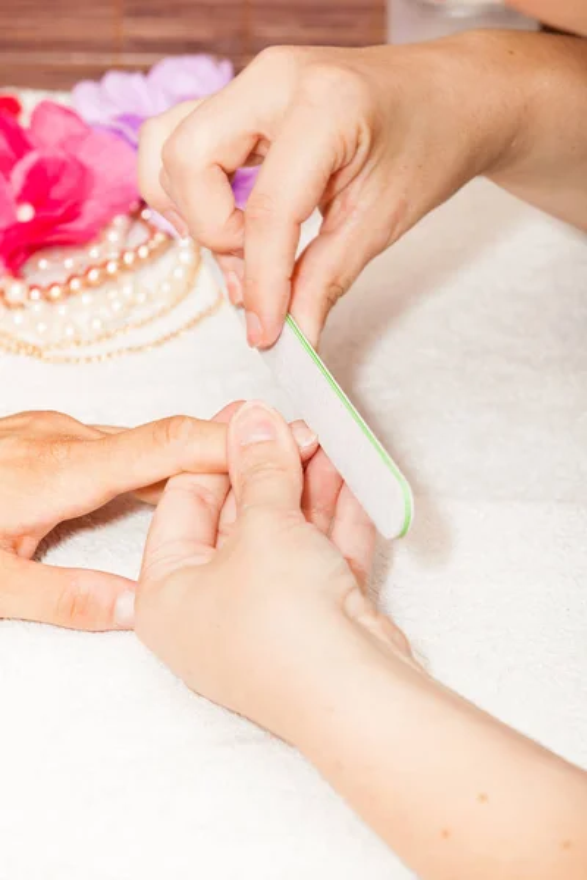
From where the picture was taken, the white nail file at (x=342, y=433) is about 65 cm away.
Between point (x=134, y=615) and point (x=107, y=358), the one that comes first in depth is point (x=134, y=615).
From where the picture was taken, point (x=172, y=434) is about 72 cm away.
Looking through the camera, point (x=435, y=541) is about 74 cm away.
